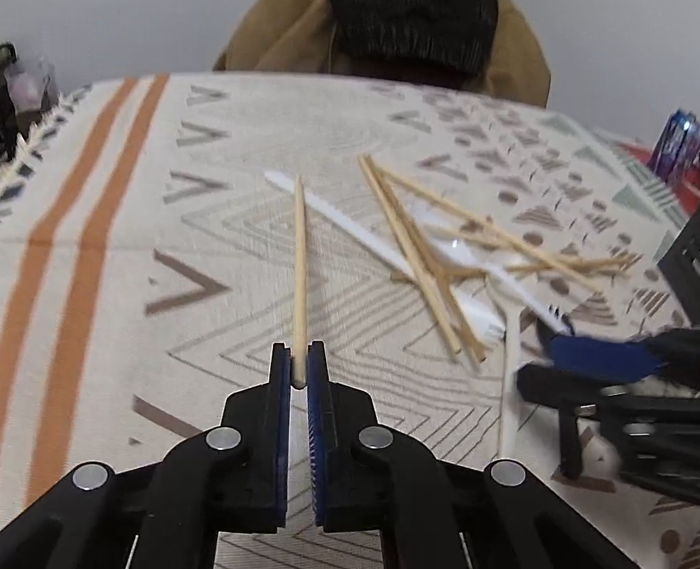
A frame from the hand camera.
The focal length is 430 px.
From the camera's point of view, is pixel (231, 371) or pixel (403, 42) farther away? pixel (403, 42)
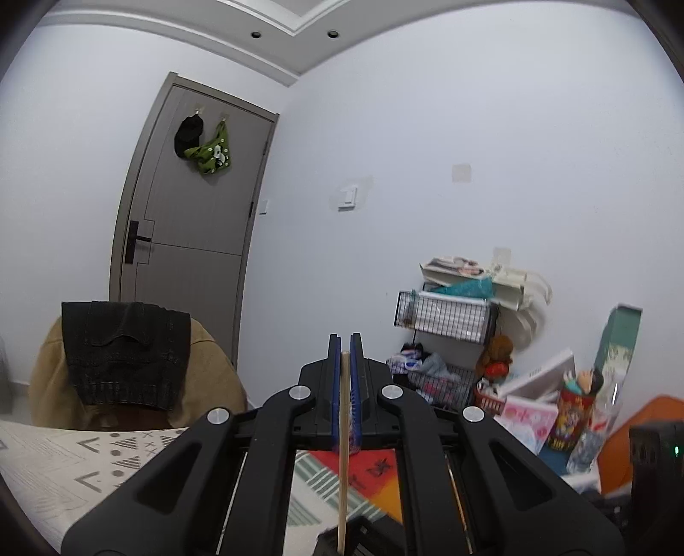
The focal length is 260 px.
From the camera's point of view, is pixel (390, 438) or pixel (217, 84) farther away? pixel (217, 84)
